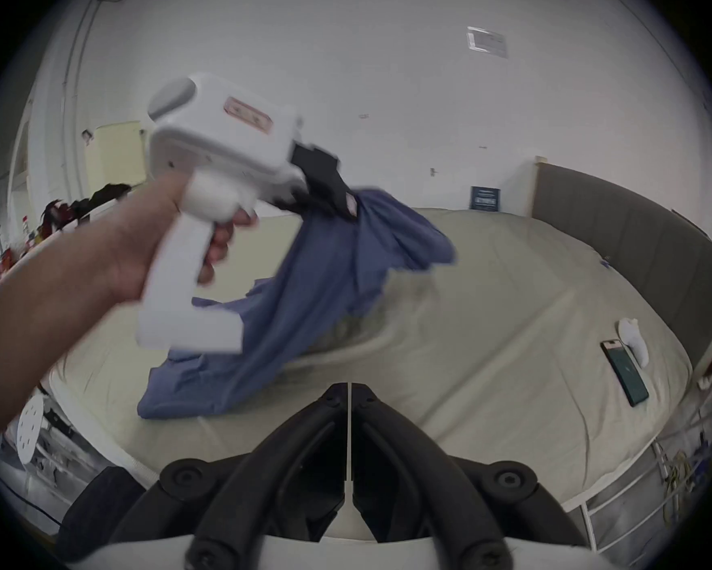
**Is the spot at pixel (344,159) out past 60cm from the camera?**
yes

**Give the depth of the spot at pixel (495,241) relative to the camera.**
~67.4cm

**Calculate the distance from the spot at pixel (344,159) to the spot at pixel (496,280).**
~90.9cm

**the camera and the spot at pixel (515,213) more than 50cm apart?**
yes

**Is the spot at pixel (496,280) at less than 90cm from the camera?**
yes

